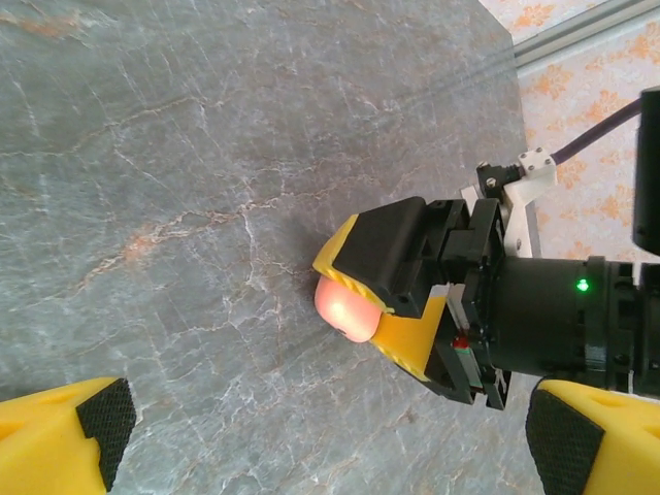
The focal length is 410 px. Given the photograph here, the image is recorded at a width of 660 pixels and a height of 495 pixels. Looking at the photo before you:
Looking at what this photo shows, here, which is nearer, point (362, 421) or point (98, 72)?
point (98, 72)

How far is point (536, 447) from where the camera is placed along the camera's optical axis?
0.287 ft

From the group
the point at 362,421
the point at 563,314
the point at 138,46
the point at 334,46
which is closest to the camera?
the point at 563,314

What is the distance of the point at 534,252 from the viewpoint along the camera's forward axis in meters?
0.562

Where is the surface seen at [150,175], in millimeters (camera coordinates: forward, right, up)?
(194, -84, 35)

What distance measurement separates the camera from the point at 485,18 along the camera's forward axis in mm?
541

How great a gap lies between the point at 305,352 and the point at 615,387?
0.509ft

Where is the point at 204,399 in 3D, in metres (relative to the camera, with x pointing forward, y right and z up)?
(0.198, -0.059, -0.074)

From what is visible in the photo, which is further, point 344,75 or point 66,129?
point 344,75

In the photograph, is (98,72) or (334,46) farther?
(334,46)

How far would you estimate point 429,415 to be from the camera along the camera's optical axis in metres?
0.330

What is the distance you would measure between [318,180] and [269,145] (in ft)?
0.140

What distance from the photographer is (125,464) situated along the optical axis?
17.0 centimetres

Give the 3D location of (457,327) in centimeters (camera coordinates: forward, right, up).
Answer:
(18.9, 6.2, -3.7)

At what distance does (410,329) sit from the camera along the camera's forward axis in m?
0.261

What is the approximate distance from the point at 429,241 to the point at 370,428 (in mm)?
154

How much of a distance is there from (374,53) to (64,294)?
0.298m

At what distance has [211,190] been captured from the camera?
0.711ft

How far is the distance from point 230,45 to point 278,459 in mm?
239

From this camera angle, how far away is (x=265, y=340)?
0.748ft

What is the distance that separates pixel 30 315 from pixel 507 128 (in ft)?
1.859

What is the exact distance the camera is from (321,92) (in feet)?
0.946

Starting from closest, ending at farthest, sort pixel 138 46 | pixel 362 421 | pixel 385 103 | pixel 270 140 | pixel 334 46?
pixel 138 46 → pixel 270 140 → pixel 362 421 → pixel 334 46 → pixel 385 103
